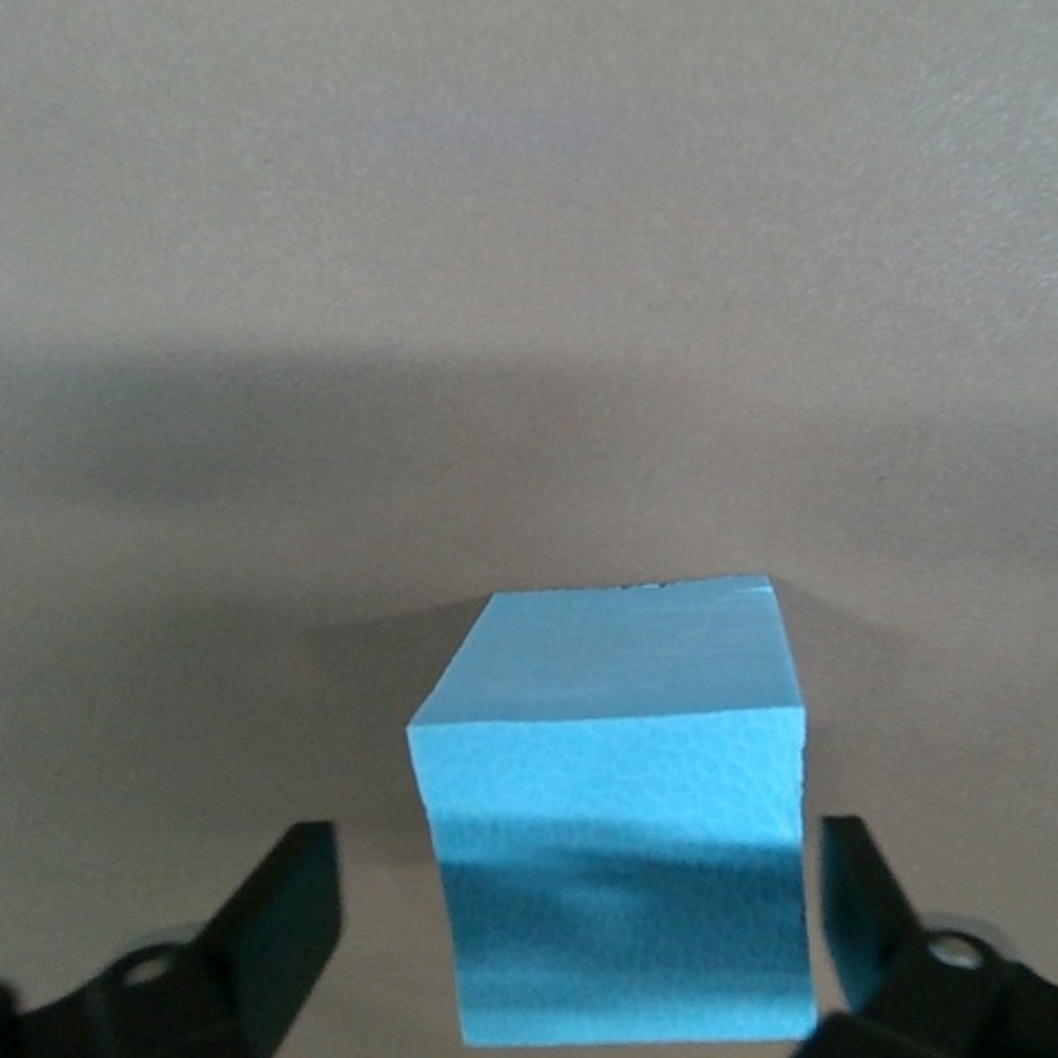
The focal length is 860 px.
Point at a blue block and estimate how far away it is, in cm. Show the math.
Position in the image: (611, 735)
Edges: (429, 820), (800, 806)
Span in the image = √((800 − 429)² + (820 − 806)²) = 371 px
Real span ≈ 5.4 cm
Distance = focal length × real span / span in the image = 860 × 5.4 / 371 = 12.5 cm
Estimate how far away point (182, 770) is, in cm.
19.7
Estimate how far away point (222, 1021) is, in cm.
8.9
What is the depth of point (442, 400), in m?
0.173
